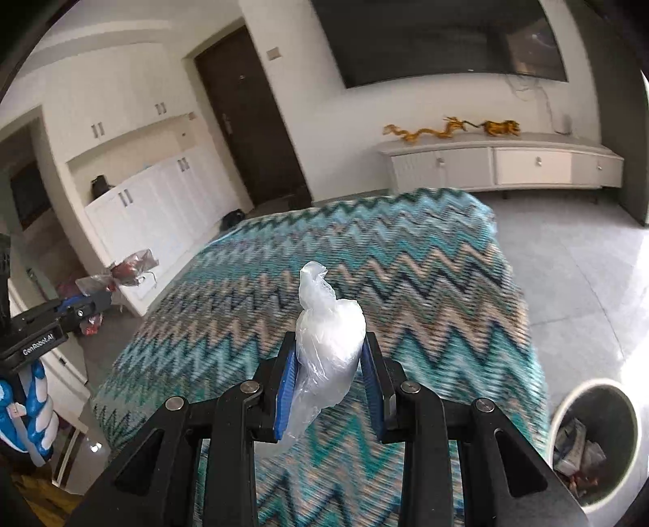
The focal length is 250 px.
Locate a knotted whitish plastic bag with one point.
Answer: column 329, row 328
